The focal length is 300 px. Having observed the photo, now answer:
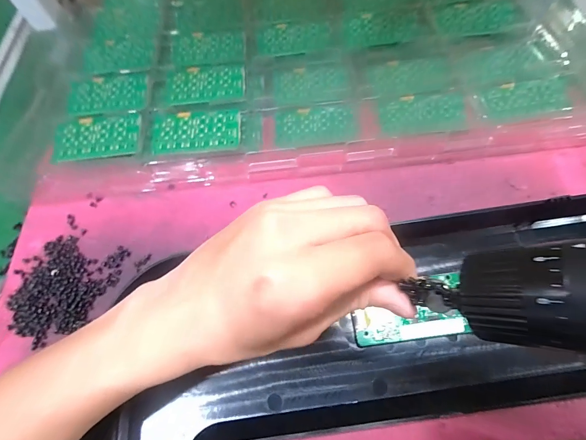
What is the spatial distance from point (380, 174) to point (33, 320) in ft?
1.150

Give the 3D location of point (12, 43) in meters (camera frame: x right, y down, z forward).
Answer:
(-0.418, -0.264, 0.449)

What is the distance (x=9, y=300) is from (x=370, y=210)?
333mm

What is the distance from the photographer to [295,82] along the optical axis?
369 millimetres

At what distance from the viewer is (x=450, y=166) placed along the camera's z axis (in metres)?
0.314

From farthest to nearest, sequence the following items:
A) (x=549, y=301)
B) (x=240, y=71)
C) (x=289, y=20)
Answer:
(x=289, y=20)
(x=240, y=71)
(x=549, y=301)

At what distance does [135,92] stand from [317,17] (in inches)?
9.86

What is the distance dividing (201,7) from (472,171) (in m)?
0.415

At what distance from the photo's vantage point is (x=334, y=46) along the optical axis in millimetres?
379

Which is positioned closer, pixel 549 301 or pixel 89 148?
pixel 549 301

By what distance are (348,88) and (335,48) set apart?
0.064m

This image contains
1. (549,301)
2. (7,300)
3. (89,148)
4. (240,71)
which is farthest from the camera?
(240,71)

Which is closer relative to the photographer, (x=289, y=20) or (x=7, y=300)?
(x=7, y=300)

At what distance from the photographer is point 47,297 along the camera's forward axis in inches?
10.70

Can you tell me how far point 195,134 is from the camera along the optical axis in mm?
318

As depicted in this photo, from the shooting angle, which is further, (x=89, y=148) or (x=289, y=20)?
(x=289, y=20)

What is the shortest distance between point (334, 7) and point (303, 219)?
406mm

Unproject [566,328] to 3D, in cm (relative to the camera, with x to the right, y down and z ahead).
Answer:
(7.8, 3.1, 8.5)

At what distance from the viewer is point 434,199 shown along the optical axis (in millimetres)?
300

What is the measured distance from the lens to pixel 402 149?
30.9 centimetres

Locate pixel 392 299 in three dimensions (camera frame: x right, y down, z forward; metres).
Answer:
(0.045, 0.036, 0.135)

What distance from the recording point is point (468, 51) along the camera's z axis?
1.200 feet

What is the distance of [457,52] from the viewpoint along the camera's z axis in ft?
1.195
